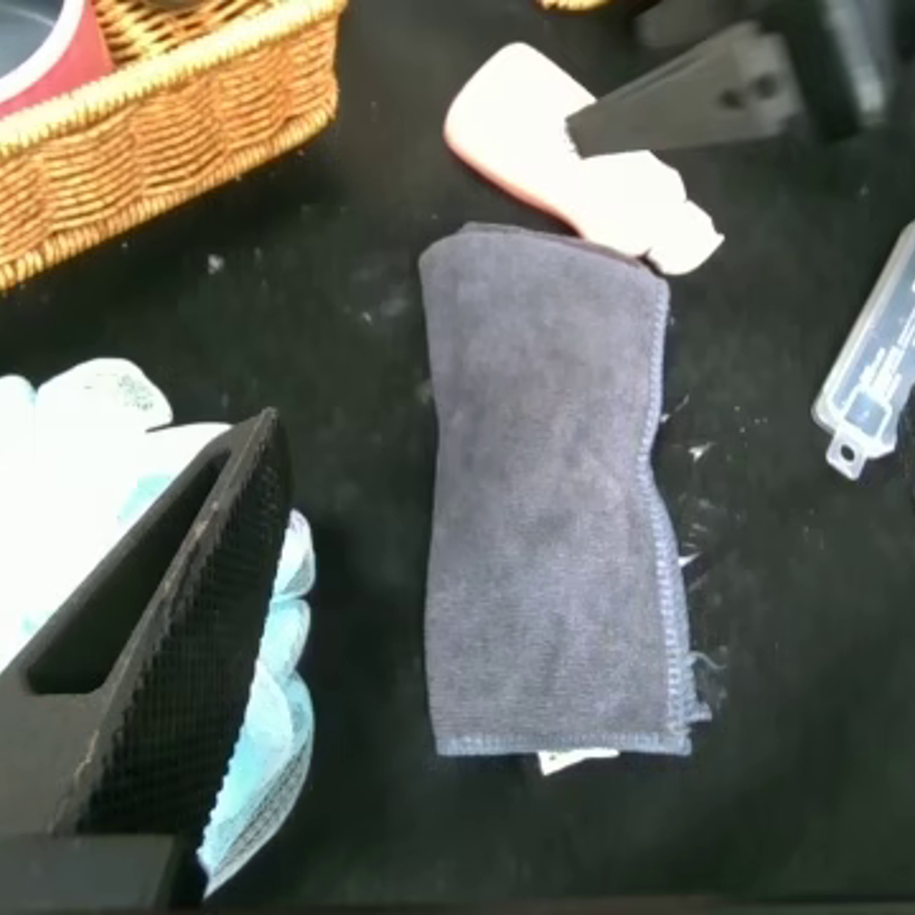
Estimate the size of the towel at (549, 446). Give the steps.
Real size ≈ 17.5 cm
Edge pixels: (534, 233), (571, 755)
Size in the image = √((571 − 534)² + (755 − 233)²) = 523 px
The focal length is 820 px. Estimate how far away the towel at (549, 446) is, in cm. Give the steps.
Depth = focal length × real size / size in the image = 820 × 17.5 / 523 = 27.4 cm
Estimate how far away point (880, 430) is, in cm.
34.3
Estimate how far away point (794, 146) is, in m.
0.389
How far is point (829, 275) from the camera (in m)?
0.370
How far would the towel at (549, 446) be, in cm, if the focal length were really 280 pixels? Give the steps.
Depth = focal length × real size / size in the image = 280 × 17.5 / 523 = 9.4 cm
